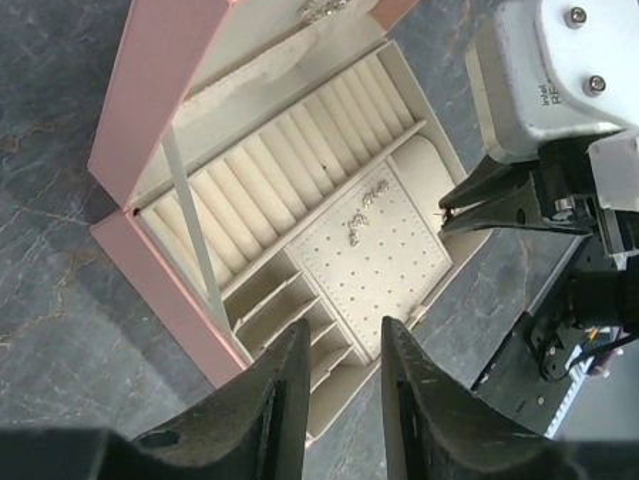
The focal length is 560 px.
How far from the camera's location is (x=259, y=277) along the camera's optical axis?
33.4cm

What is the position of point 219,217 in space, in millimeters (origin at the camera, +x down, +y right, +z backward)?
(-13, -57, -325)

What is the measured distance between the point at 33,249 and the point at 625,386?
0.687 metres

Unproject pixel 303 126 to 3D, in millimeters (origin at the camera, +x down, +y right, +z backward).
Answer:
(-73, -10, -364)

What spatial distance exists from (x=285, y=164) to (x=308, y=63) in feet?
0.213

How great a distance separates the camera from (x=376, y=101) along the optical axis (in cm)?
40.2

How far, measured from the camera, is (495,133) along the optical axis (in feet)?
0.532

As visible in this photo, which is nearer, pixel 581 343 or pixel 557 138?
pixel 557 138

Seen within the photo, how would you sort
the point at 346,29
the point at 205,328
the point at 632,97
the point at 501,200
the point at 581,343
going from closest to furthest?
the point at 632,97, the point at 501,200, the point at 205,328, the point at 346,29, the point at 581,343

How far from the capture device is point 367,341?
1.183 feet

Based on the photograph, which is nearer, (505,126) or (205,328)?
(505,126)

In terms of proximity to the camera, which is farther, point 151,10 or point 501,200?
point 501,200

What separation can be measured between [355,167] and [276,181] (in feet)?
0.211

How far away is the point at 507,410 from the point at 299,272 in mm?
330

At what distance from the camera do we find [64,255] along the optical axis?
1.114 feet

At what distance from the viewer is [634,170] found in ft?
0.427

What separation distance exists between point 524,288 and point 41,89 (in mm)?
480

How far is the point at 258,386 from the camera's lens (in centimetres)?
9.9

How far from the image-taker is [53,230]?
1.107 feet

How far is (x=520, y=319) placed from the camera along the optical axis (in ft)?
1.898

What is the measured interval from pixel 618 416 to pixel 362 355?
0.490 metres

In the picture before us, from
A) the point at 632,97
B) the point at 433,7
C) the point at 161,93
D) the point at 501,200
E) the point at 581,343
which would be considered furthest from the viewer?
the point at 581,343

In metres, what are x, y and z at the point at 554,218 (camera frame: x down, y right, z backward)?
(-0.008, 0.086, -0.199)
